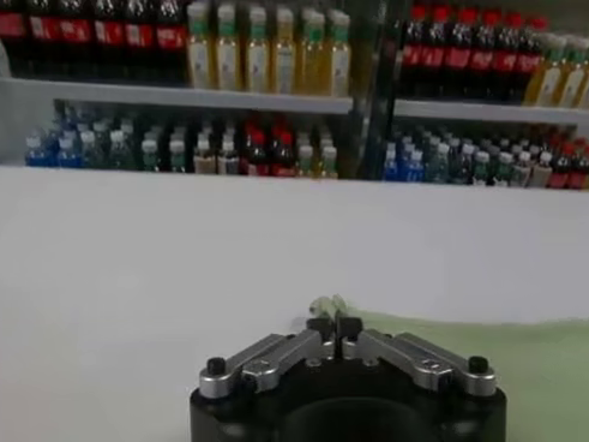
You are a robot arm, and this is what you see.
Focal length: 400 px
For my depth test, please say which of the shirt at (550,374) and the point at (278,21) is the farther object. The point at (278,21)
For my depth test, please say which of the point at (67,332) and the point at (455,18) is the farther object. The point at (455,18)
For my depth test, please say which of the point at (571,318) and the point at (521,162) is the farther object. The point at (521,162)
